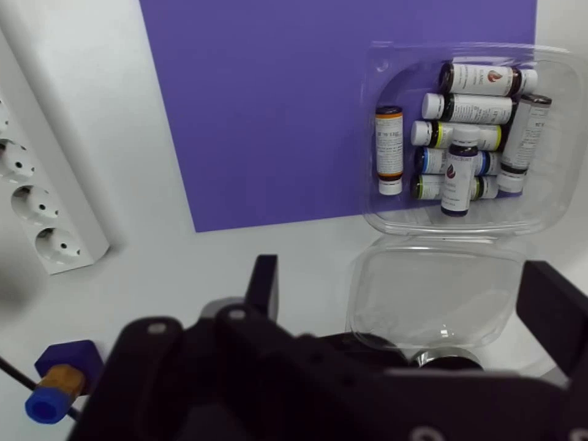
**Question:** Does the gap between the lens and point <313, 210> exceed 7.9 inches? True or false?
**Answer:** True

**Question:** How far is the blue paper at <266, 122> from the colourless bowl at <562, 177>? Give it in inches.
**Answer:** 11.7

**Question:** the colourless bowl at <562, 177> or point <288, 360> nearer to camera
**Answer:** point <288, 360>

